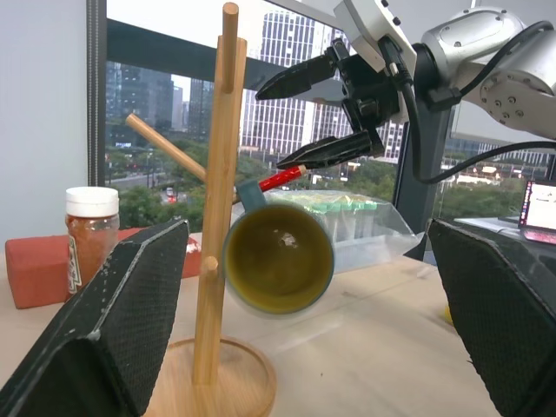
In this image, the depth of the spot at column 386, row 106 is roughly 27.1 cm.
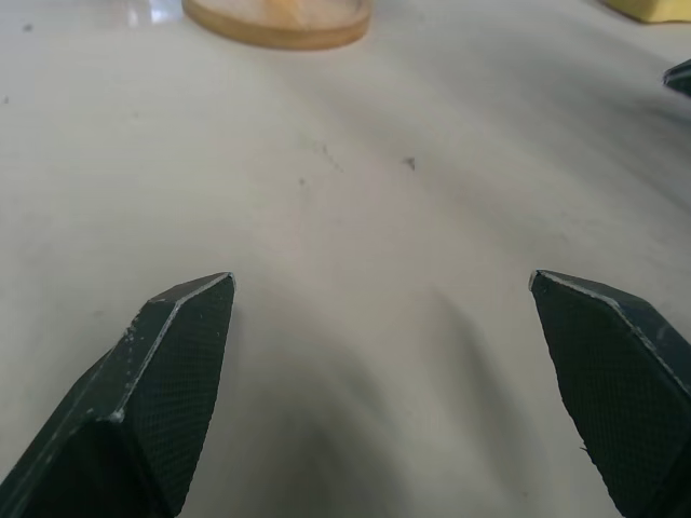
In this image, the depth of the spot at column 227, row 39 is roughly 23.6 cm.
